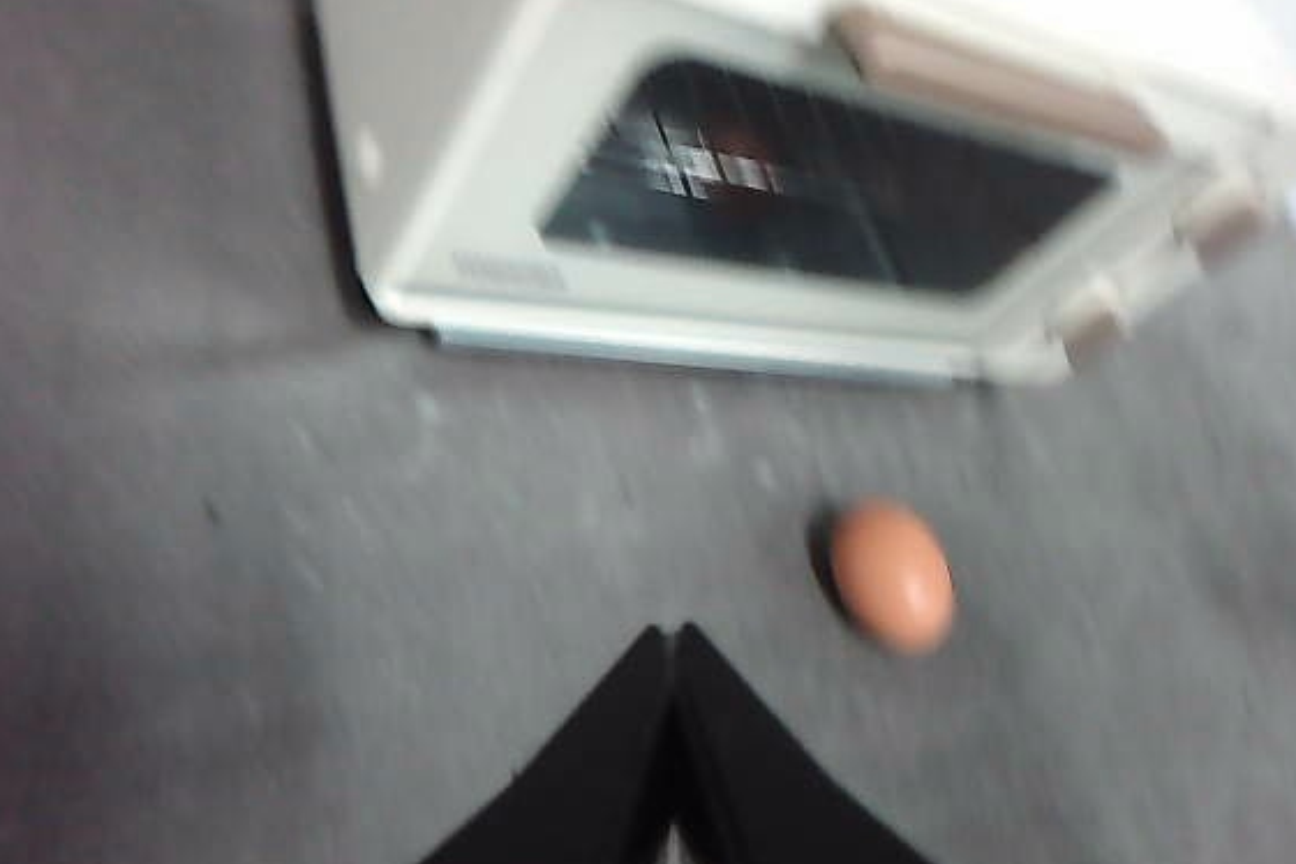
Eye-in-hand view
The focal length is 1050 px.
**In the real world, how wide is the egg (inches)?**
1.8 inches

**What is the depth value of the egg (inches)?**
16.1 inches

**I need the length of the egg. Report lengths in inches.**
2.6 inches

